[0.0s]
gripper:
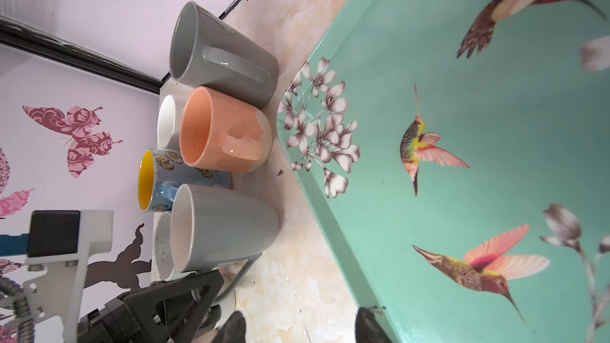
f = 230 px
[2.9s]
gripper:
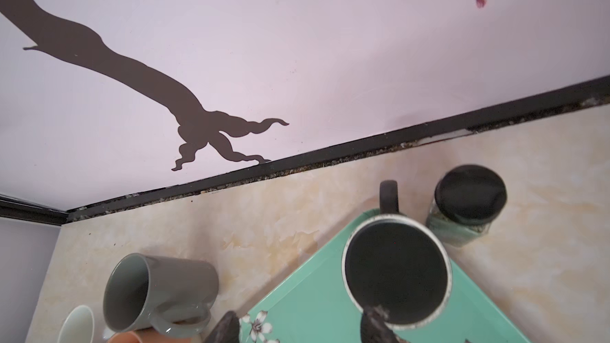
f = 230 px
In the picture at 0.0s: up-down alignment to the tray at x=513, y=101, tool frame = Up 6.8 cm.
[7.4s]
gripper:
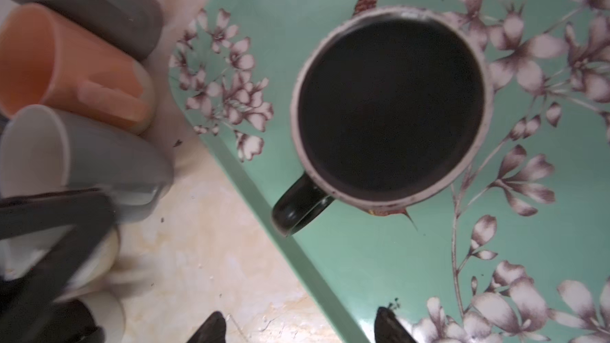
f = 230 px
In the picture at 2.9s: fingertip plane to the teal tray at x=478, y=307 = 8.8 cm.
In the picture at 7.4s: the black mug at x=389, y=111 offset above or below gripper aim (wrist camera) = Up 7.0 cm.
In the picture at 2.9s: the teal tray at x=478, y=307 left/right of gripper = Right.
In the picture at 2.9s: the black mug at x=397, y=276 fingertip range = 11.5 cm.
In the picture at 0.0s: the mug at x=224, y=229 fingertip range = 15.5 cm.
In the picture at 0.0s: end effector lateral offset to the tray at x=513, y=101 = Right 14.0 cm.
